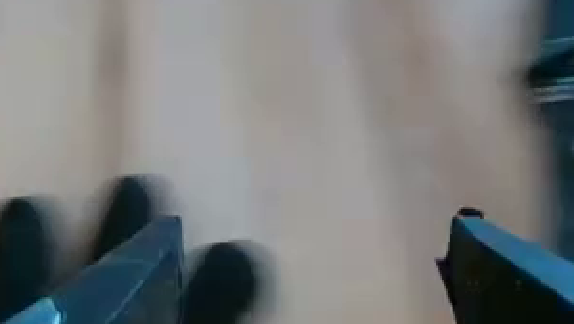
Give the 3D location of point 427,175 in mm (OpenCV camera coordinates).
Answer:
(42, 4, 189)

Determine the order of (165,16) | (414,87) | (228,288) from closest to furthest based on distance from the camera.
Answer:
(228,288), (414,87), (165,16)

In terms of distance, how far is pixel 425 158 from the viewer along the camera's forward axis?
19.1 cm

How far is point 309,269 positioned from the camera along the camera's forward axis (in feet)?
0.586

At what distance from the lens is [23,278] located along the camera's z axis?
16.9 centimetres

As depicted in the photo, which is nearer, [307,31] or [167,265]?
[167,265]

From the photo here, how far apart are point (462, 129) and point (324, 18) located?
0.064 meters

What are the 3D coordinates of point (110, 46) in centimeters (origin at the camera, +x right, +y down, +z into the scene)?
(-6.5, -4.2, 22.5)

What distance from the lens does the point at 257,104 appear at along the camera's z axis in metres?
0.206

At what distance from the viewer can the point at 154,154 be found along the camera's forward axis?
20.2cm

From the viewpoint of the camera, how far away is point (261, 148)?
0.651ft

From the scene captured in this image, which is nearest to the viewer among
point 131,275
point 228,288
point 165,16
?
point 131,275

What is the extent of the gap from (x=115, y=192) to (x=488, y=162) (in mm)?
112

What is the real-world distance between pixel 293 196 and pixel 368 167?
2.5 centimetres

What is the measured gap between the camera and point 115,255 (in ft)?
0.284

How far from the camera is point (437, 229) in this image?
0.181 meters

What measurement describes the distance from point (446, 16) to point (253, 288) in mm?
117

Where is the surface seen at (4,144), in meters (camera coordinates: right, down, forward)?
(-0.098, -0.006, 0.210)

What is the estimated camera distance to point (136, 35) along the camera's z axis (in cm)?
22.6

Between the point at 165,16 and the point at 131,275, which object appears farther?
the point at 165,16

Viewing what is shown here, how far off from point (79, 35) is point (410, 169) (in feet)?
0.433

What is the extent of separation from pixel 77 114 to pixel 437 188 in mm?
123

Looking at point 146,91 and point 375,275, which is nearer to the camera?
point 375,275
